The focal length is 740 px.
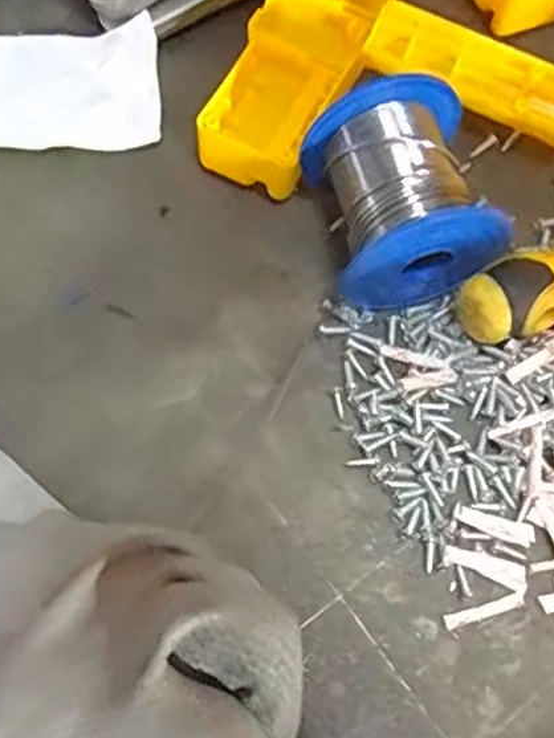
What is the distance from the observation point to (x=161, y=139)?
1.058 ft

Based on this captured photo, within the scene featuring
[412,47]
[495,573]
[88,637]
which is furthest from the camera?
[412,47]

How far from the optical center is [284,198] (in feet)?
1.054

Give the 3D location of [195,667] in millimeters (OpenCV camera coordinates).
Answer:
(-17, 61, 148)

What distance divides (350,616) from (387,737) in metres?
0.041

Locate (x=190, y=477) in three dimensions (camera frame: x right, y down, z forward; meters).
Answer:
(-0.033, 0.042, 0.282)

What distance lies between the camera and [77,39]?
34.6cm

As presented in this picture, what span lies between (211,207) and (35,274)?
0.259ft

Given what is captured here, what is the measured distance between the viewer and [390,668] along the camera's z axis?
256mm

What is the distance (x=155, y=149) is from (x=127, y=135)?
1.4 centimetres

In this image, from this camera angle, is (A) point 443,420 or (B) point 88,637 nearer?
(B) point 88,637

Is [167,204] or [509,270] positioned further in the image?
[167,204]

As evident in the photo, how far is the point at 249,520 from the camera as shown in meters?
0.276

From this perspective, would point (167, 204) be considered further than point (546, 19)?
No

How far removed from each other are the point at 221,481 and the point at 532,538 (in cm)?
11.7

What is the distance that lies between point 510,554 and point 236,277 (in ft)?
0.503

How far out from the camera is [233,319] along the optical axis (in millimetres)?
307

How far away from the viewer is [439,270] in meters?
0.289

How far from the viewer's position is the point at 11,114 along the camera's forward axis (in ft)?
1.087

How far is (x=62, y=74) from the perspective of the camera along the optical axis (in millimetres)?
338

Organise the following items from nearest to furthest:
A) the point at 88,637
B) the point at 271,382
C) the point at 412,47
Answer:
the point at 88,637
the point at 271,382
the point at 412,47

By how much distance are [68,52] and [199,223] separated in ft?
0.342

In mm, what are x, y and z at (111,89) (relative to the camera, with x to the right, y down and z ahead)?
(-73, -122, 335)
